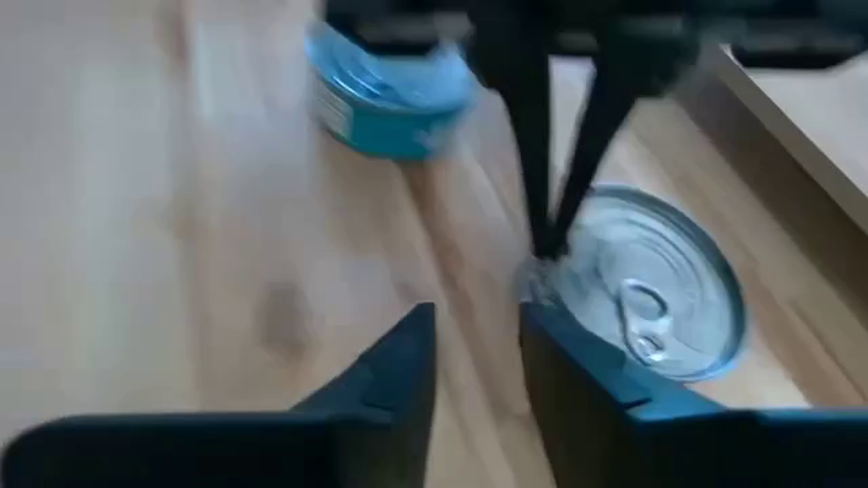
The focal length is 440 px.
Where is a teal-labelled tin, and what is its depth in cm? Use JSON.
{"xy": [389, 100], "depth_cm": 19.2}
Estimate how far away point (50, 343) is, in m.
0.144
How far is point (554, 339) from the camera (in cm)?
8.2
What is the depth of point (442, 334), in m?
0.176
